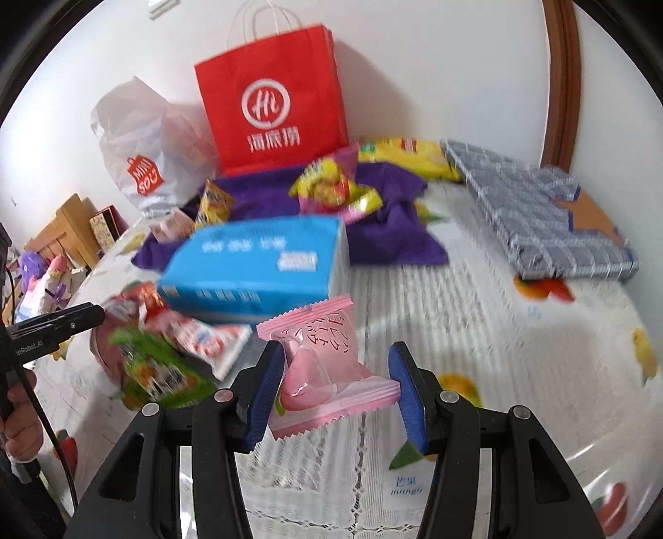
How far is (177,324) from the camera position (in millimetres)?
164

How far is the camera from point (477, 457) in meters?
0.047

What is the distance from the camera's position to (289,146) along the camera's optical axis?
367 mm

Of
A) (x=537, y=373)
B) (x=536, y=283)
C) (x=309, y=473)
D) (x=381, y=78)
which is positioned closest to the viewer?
(x=309, y=473)

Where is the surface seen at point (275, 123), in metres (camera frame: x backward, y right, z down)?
(-0.341, -0.097, -0.252)

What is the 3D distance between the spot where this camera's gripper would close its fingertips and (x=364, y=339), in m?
0.060

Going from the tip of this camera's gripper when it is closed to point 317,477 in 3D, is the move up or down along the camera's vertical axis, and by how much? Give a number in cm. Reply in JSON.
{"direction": "down", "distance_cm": 7.5}

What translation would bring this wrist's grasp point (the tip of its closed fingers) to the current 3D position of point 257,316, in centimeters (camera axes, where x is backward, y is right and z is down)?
(-5.0, -5.9, -1.2)

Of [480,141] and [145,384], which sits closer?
[145,384]

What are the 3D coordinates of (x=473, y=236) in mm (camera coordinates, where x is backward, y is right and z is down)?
(-254, 152, -51)

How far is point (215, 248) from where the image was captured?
0.627 feet

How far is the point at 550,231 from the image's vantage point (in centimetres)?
21.8

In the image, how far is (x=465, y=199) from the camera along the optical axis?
322 mm

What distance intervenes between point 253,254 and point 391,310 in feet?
0.377

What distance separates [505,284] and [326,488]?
8.56 inches

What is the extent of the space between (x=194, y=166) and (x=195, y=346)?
0.399 m

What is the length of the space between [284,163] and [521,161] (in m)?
0.501

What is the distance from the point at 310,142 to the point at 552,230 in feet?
1.194

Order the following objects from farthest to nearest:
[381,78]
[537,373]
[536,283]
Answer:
[381,78]
[536,283]
[537,373]

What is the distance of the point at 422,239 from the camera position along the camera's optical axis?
0.233 meters

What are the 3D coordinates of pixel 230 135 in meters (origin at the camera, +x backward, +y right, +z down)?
(-0.361, -0.184, -0.253)

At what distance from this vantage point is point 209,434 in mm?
56

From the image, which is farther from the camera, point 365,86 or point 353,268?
point 365,86

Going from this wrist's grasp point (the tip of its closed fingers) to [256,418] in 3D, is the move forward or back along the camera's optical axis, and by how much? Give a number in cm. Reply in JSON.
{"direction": "back", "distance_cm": 5.7}

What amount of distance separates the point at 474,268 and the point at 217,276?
22.5 cm

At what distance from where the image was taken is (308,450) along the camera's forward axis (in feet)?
0.424

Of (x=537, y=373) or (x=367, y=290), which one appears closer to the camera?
(x=537, y=373)
